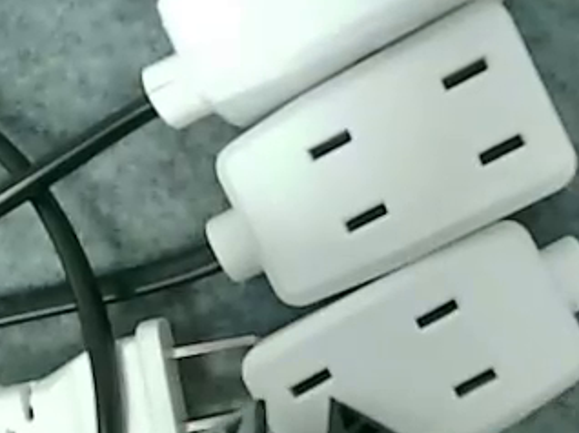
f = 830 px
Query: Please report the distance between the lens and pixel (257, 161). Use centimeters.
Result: It's roughly 10.9 cm from the lens.
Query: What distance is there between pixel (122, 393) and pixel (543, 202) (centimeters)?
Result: Approximately 6.6 cm.
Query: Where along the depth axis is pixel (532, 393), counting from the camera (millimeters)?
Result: It's roughly 108 mm from the lens.
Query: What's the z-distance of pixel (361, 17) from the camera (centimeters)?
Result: The depth is 10.4 cm.
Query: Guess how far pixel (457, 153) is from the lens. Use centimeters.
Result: That's 10.5 cm.
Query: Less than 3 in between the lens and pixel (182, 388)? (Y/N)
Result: N
